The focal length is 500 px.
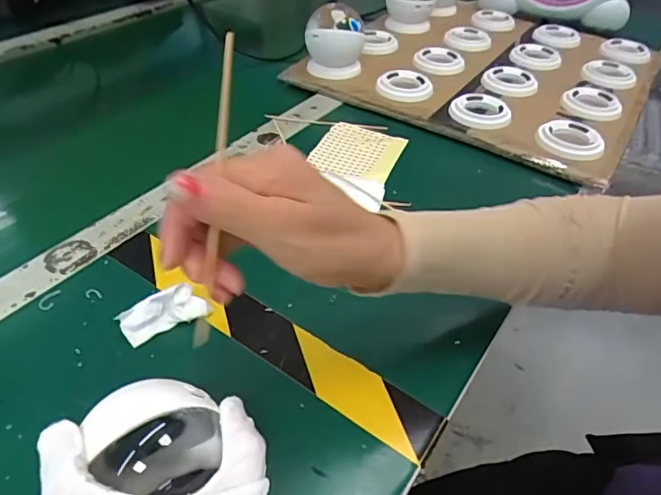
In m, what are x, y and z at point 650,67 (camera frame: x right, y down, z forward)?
(0.488, -0.275, 0.761)

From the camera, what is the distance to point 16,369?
33.5 cm

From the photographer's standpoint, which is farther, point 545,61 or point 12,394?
point 545,61

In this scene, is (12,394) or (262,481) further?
(12,394)

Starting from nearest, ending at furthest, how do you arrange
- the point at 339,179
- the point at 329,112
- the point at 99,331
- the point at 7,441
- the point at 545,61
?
the point at 7,441 < the point at 99,331 < the point at 339,179 < the point at 329,112 < the point at 545,61

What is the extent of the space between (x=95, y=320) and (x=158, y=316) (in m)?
0.049

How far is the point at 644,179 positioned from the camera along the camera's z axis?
2301 millimetres

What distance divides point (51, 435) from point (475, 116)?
53.5 cm

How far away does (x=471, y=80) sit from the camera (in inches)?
27.70

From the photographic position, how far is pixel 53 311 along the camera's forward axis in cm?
37.3

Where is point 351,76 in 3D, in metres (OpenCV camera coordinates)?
(0.029, -0.235, 0.687)

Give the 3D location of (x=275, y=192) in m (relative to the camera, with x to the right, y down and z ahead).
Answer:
(-0.024, -0.024, 0.217)

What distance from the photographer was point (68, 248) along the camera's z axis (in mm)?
424

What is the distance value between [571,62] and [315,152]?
465mm

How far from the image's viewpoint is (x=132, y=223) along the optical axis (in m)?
0.451

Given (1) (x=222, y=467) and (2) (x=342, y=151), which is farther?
(2) (x=342, y=151)

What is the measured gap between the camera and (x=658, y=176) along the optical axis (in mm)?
2355

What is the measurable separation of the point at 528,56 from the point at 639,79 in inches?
6.20

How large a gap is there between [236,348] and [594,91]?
0.596 metres

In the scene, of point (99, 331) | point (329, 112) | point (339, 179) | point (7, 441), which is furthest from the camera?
point (329, 112)

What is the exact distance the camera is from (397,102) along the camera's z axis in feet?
2.099

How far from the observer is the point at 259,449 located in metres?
0.244

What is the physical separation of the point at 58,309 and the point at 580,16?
0.995 meters
